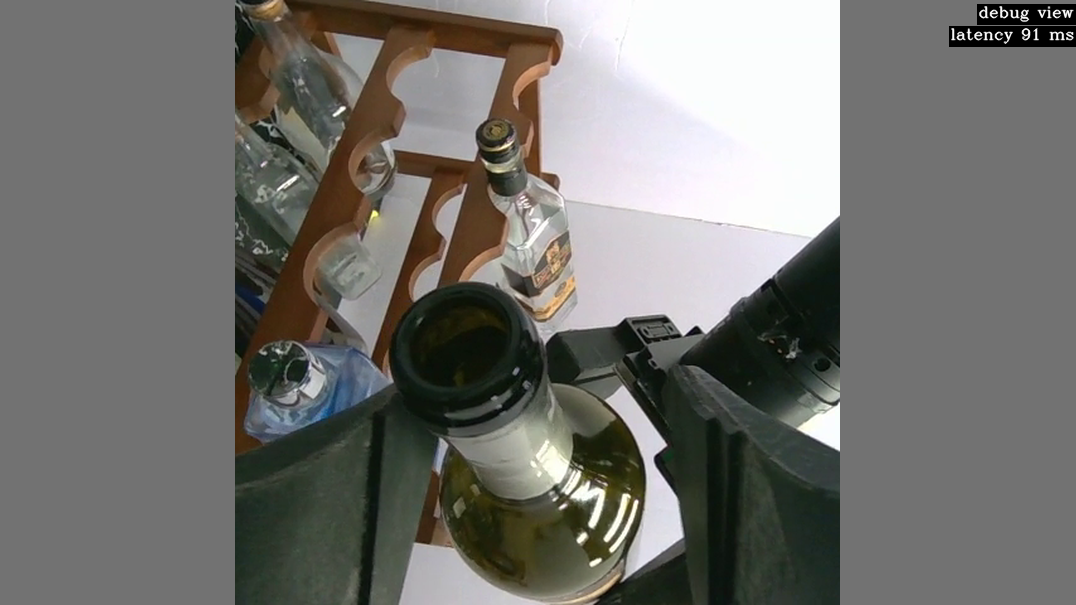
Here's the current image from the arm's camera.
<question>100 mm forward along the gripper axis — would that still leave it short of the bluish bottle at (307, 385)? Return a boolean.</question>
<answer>False</answer>
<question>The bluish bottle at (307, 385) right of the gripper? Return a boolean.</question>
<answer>False</answer>
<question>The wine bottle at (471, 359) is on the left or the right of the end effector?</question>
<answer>Left.</answer>
